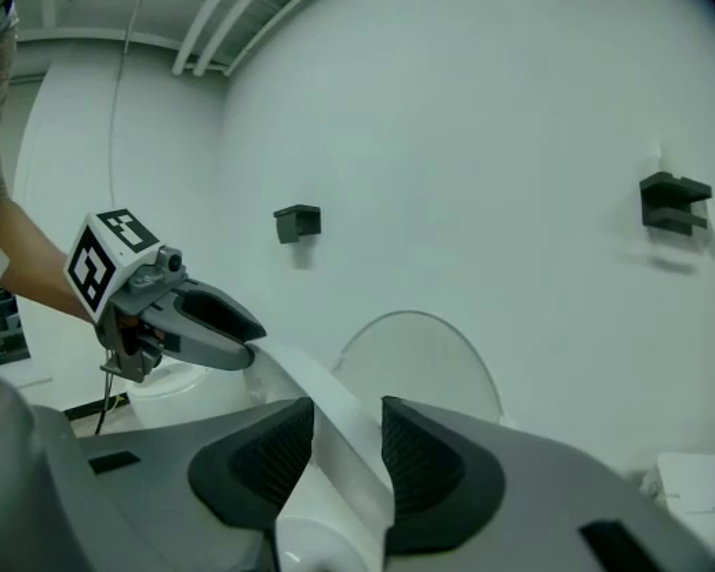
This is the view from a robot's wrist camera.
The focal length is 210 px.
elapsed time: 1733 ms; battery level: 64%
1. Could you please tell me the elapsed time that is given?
The elapsed time is 1733 ms.
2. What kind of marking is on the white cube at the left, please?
Black-and-white square fiducial markers
3. point 452,303 or the point at 420,357 nearer to camera
The point at 420,357
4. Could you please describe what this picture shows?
Two grey grippers with dark tips are near a white strip-like object in a pale-walled room, with a person's arm at the left and dark brackets on the wall.
5. depth of point 342,112
In cm, please. Round it.
65 centimeters
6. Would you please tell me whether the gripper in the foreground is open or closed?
Partly open
